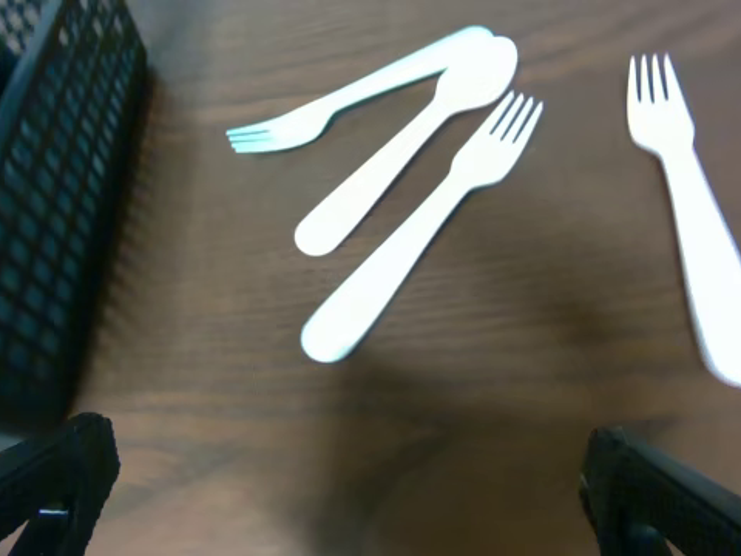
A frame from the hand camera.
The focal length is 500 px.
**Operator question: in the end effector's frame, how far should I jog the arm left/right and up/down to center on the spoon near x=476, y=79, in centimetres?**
Go 7.0cm right and 5.5cm up.

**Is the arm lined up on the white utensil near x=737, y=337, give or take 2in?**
No

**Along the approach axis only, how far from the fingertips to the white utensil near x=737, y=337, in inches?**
3.4in along the approach axis.

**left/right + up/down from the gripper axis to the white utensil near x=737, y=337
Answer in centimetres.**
The gripper should go 14.3cm right and 2.5cm down.

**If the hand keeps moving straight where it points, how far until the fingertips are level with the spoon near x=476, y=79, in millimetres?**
221mm ahead.

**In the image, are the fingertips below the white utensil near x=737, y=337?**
Yes.

